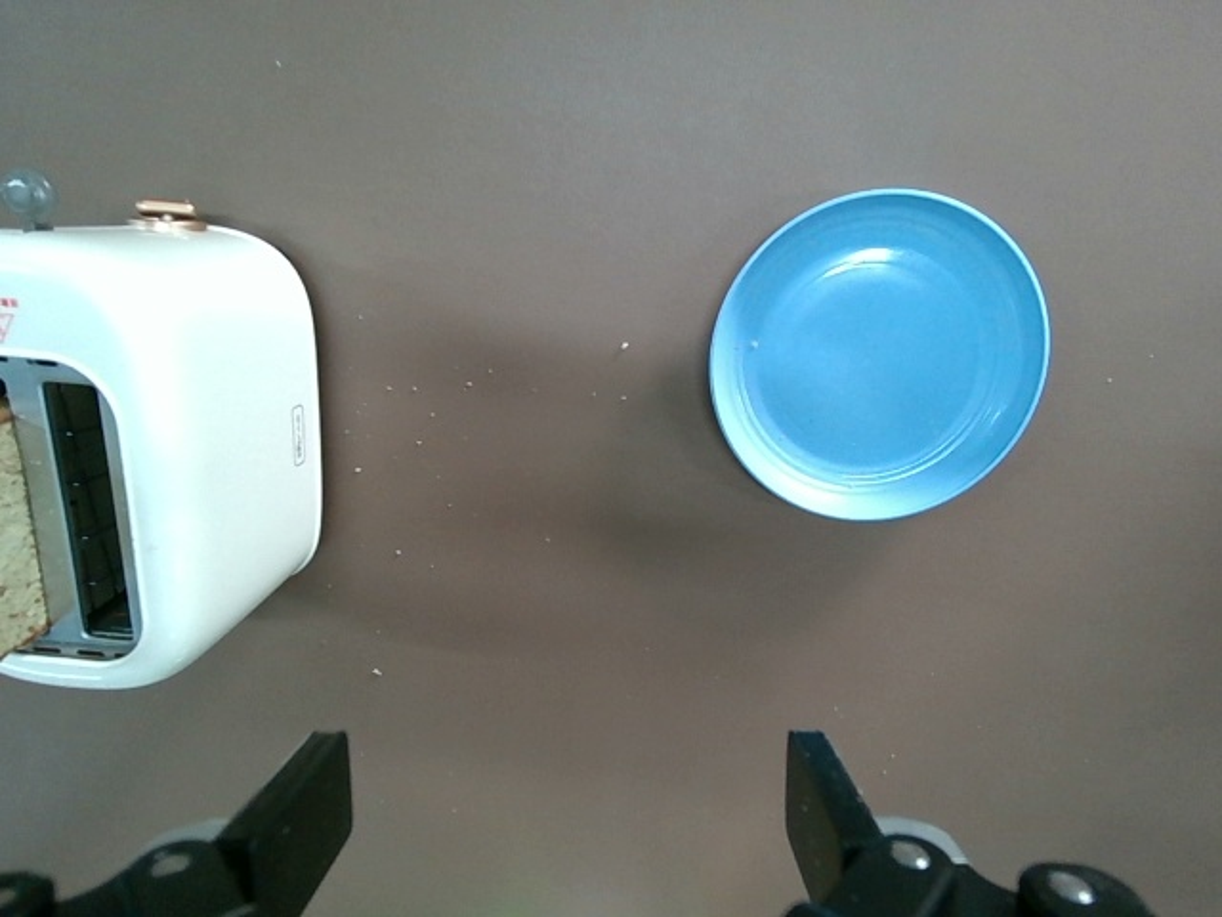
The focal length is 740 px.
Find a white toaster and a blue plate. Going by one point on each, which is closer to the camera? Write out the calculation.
White toaster: at (193, 440), depth: about 34.5 cm
Blue plate: at (877, 352), depth: about 45.4 cm
Comparison: 34.5 < 45.4
Closer to the camera: white toaster
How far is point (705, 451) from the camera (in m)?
0.486
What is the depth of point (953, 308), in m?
0.442
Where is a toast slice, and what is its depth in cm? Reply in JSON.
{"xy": [21, 543], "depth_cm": 34.3}
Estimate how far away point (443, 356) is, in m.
0.474
